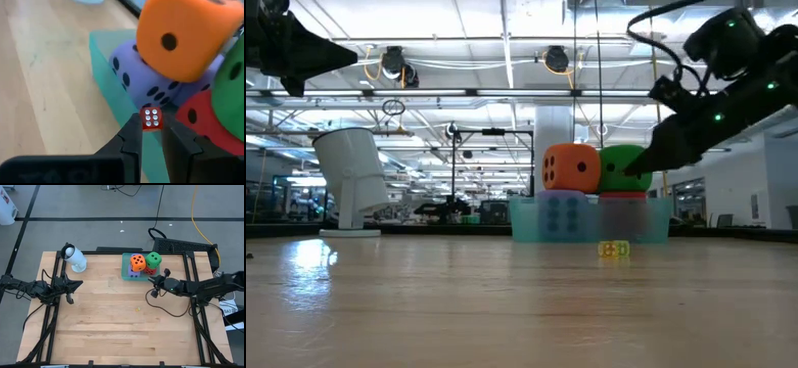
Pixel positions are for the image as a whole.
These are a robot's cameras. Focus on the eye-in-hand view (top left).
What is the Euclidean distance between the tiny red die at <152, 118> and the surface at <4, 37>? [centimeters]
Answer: 31.6
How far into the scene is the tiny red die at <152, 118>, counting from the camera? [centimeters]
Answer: 10.1
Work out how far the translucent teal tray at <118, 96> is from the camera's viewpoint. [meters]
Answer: 0.200
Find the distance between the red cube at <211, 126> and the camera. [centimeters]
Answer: 15.3
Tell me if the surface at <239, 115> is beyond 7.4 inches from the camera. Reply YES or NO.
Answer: NO
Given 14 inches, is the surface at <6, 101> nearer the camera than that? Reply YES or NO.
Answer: YES
